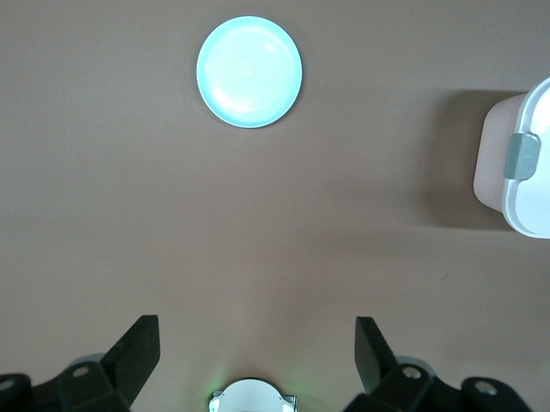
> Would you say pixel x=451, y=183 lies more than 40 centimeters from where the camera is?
yes
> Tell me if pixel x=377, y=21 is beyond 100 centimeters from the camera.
no
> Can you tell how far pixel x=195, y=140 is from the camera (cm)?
62.6 centimeters
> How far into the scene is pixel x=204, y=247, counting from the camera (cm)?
67.2 centimeters
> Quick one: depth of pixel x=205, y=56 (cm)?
58.0 centimeters
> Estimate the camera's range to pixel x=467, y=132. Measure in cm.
61.2 centimeters
